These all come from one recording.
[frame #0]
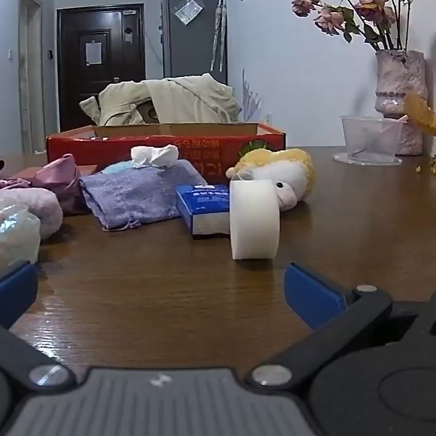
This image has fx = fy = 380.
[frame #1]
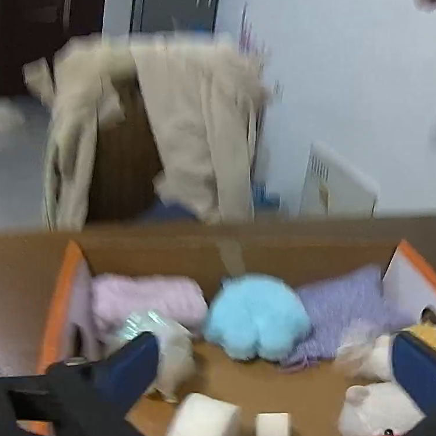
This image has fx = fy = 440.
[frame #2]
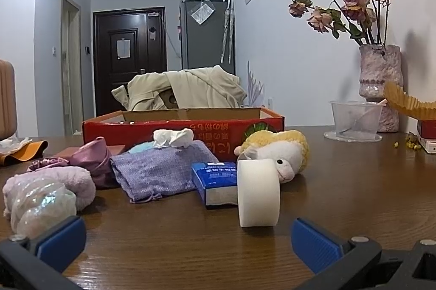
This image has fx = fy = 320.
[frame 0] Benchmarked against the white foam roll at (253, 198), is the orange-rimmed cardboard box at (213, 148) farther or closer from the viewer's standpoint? Farther.
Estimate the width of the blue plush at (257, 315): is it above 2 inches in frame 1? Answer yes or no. Yes.
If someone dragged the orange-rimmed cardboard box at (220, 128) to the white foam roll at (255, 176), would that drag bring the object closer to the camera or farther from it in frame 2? Closer.
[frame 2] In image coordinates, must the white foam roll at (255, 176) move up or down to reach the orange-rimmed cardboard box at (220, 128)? Up.
